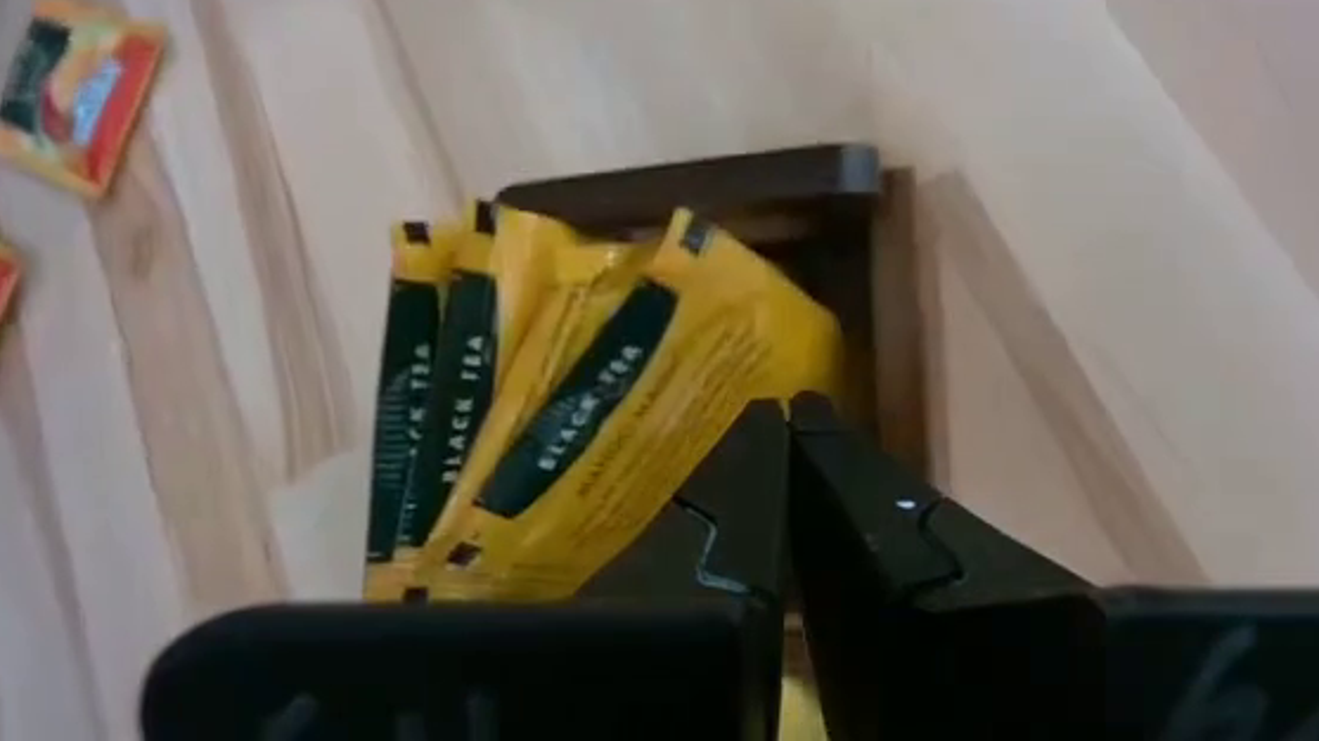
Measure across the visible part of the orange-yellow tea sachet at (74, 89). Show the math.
Physical size ≈ 6.4 cm
Endpoints: (42, 174), (104, 13)
Size in the image = √((104 - 42)² + (174 - 13)²) = 173 px
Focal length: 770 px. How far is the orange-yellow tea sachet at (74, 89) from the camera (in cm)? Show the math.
Depth = focal length · physical size / size in the image = 770 · 6.4 / 173 = 28.5 cm
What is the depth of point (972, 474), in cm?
16.6
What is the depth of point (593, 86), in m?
0.210
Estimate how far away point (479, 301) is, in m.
0.122
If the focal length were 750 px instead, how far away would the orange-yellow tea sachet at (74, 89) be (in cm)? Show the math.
Depth = focal length · physical size / size in the image = 750 · 6.4 / 173 = 27.7 cm
